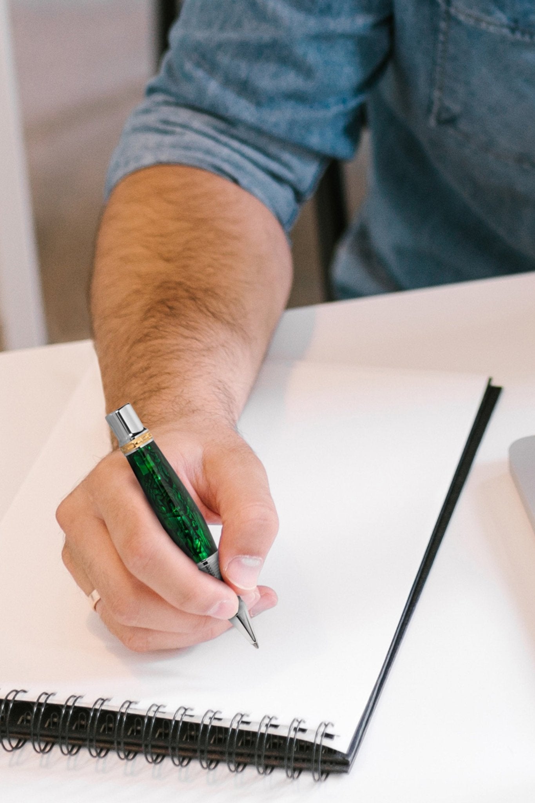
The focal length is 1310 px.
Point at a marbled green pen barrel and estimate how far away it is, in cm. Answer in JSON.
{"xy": [171, 500], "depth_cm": 56.3}
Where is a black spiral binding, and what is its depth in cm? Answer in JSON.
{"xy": [206, 740], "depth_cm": 53.8}
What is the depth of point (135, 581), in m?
0.575
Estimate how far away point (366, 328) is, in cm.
80.0
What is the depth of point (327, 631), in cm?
57.6
